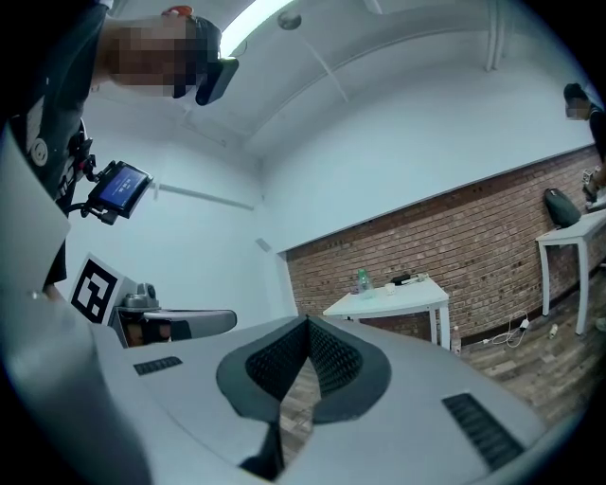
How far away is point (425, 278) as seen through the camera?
972mm

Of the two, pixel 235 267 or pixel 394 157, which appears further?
pixel 235 267

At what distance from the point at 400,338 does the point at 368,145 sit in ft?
5.733

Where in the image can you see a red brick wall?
[473, 246]

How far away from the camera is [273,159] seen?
2.123 meters

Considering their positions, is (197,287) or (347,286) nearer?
(197,287)

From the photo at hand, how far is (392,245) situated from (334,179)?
36.57 inches

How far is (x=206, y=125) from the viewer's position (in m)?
1.499

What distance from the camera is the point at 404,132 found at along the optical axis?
1044 millimetres

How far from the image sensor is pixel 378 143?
1212 mm

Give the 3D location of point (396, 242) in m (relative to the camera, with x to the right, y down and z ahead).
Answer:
(0.868, -0.012, 1.235)

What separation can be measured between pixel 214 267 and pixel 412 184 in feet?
6.896

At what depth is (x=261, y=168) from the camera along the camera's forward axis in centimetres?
229.2

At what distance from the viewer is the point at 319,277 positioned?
5.627ft

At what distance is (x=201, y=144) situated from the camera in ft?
4.843

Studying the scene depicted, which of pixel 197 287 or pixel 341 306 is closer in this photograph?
pixel 341 306

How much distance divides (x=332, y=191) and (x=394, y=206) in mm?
660

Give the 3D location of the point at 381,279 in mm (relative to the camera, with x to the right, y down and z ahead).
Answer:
(747, 353, 1296)
